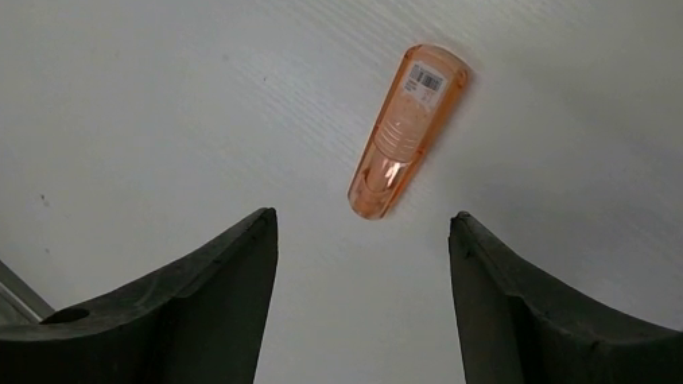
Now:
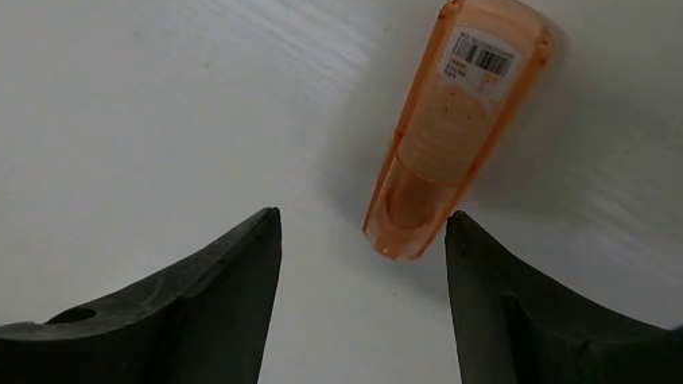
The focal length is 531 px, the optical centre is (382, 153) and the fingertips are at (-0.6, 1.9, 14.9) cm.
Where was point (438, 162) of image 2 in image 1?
[399, 145]
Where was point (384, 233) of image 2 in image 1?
[361, 198]
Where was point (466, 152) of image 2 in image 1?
[416, 139]
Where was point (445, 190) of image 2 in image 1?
[403, 165]
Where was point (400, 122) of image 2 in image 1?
[377, 119]
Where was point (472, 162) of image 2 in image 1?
[419, 145]
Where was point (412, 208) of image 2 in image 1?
[382, 178]
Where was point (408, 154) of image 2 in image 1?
[381, 141]
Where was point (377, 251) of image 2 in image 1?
[355, 211]
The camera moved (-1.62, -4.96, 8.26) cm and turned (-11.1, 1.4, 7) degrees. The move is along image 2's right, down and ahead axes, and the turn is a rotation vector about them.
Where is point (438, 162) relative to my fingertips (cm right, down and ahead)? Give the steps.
Same point in image 1: (399, 145)
Lens distortion: small
Corrected for the turn = (399, 145) rotated by (11.1, -1.4, -7) degrees = (379, 39)
Disparity in y = 39 - 162 = -123 px
Pixels from centre = 39 - 153 = -114 px
Depth = (focal length * move down - pixels from centre * move ahead) / disparity = (531 * (-4.96) - (-114) * 8.26) / (-123) = (-2633.76 - (-941.64)) / (-123) = -1692.12 / (-123) = 13.8 cm
Right of the camera = (x - centre x) * depth / focal length = (438 - 382) * 13.8 / 531 = 1.5 cm
Down from the camera = (y - centre y) * depth / focal length = (162 - 153) * 13.8 / 531 = 0.2 cm
From the fingertips = (right, down, depth) - fingertips = (1.5, 0.2, 13.8) - (-0.6, 1.9, 14.9) = (2.1, -1.7, -1.1) cm
Is that point where the fingertips would close? no
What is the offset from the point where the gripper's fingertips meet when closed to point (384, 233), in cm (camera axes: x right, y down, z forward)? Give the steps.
Same point in image 1: (361, 198)
Lens distortion: small
Corrected for the turn = (361, 198) rotated by (11.1, -1.4, -7) degrees = (347, 98)
Disparity in y = 98 - 233 = -135 px
Pixels from centre = 98 - 153 = -55 px
Depth = (focal length * move down - pixels from centre * move ahead) / disparity = (531 * (-4.96) - (-55) * 8.26) / (-135) = (-2633.76 - (-454.3)) / (-135) = -2179.46 / (-135) = 16.1 cm
Right of the camera = (x - centre x) * depth / focal length = (384 - 382) * 16.1 / 531 = 0.1 cm
Down from the camera = (y - centre y) * depth / focal length = (233 - 153) * 16.1 / 531 = 2.4 cm
From the fingertips = (right, down, depth) - fingertips = (0.1, 2.4, 16.1) - (-0.6, 1.9, 14.9) = (0.7, 0.5, 1.2) cm
Is that point where the fingertips would close? maybe
